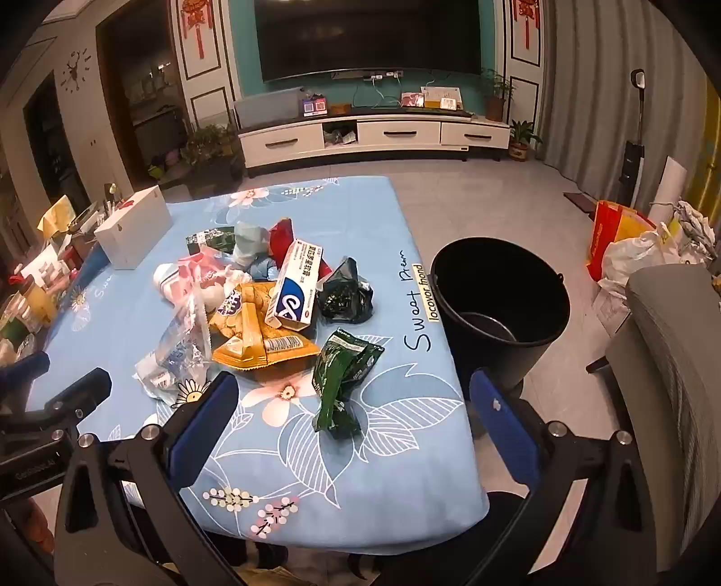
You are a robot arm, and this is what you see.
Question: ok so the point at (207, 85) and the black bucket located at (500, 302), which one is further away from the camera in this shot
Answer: point at (207, 85)

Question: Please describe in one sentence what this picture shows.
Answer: Two grippers are positioned before a pile of crumpled wrappers and packaging on a blue floral covering, with a black bucket alongside and a television against the far wall of the room.

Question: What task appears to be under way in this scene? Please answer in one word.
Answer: Cleaning

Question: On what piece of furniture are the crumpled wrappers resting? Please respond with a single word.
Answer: Table

